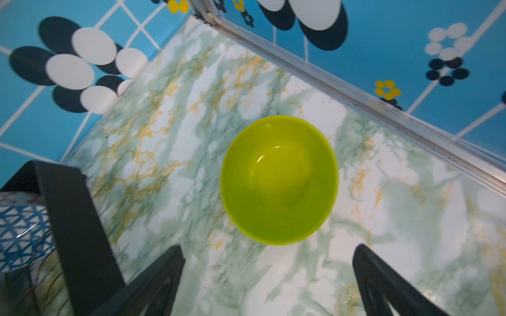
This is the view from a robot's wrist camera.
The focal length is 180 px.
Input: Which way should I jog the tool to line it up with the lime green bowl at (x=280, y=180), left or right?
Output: right
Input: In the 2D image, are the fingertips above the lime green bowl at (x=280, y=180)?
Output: no
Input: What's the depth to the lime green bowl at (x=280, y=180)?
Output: 21.2 cm
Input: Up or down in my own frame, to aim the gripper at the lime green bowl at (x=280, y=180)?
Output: down
